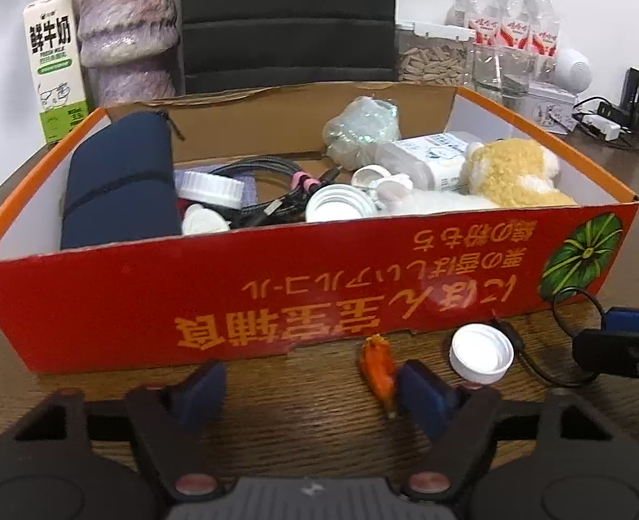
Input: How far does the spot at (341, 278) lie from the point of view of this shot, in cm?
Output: Approximately 15.0 centimeters.
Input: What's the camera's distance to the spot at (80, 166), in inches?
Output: Roughly 7.7 inches from the viewpoint.
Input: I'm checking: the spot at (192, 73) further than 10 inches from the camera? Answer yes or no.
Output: Yes.
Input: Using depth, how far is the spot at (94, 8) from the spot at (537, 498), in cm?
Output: Looks like 54.4 centimeters.
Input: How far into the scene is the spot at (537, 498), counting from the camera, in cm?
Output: Around 4.9 centimeters.
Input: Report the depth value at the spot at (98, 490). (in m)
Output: I'd say 0.050 meters.
